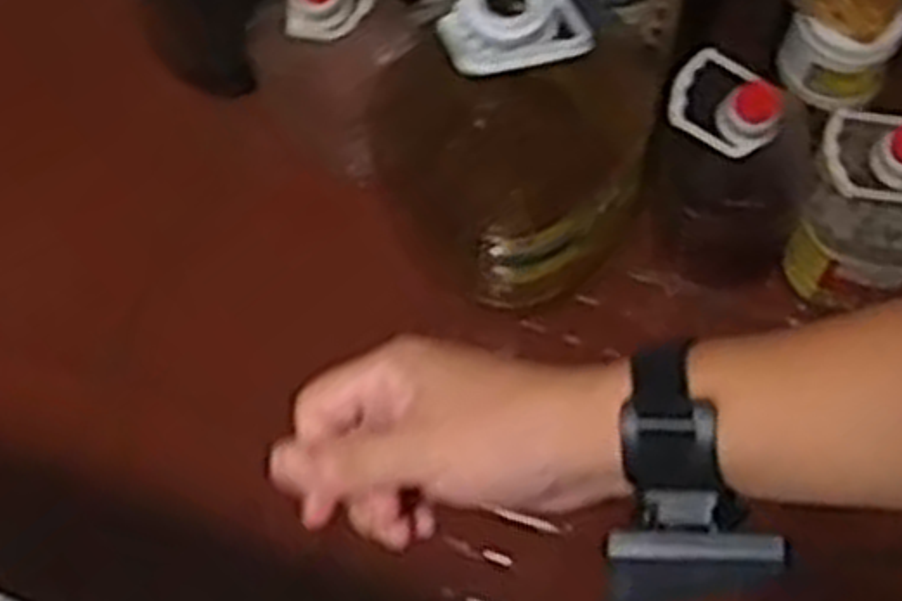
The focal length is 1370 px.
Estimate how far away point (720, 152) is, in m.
1.376
